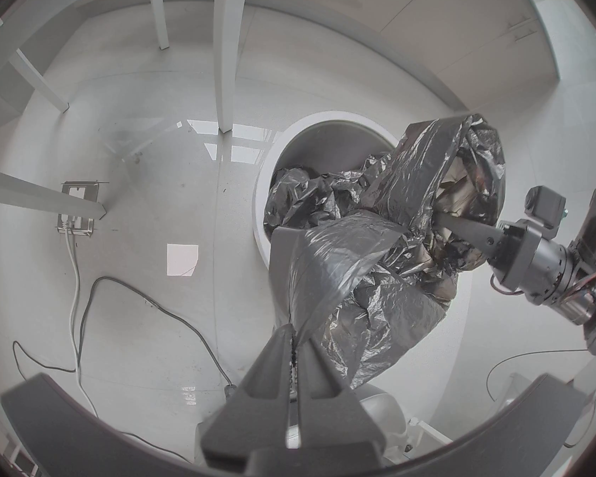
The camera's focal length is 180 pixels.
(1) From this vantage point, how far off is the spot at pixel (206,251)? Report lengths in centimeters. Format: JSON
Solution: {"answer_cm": 34.5}
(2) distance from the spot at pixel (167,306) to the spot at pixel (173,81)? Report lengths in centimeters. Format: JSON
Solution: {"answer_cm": 53.6}
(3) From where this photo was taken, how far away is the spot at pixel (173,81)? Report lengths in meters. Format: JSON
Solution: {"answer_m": 0.302}
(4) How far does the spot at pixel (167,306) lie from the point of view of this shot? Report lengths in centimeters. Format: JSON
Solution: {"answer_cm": 31.2}
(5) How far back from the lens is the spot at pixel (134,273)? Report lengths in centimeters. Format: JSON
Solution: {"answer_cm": 28.8}
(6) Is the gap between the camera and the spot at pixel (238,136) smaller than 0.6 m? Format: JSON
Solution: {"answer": true}
